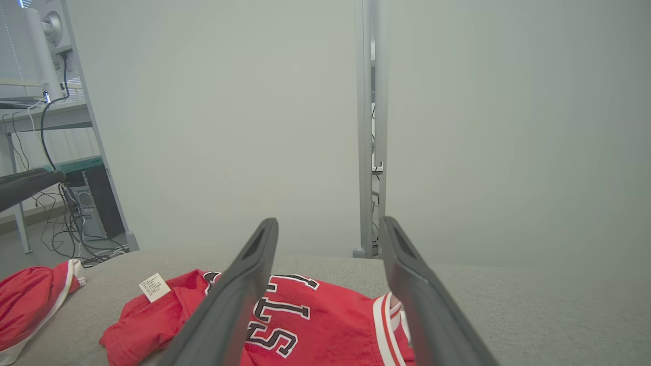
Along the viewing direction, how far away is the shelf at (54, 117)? 91.1 cm
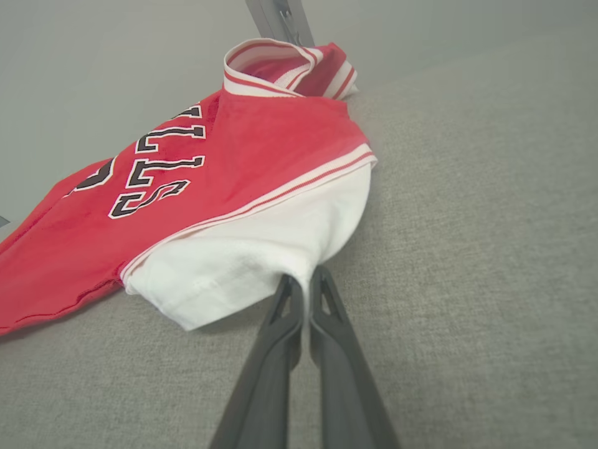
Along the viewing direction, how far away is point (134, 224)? 20.7 cm
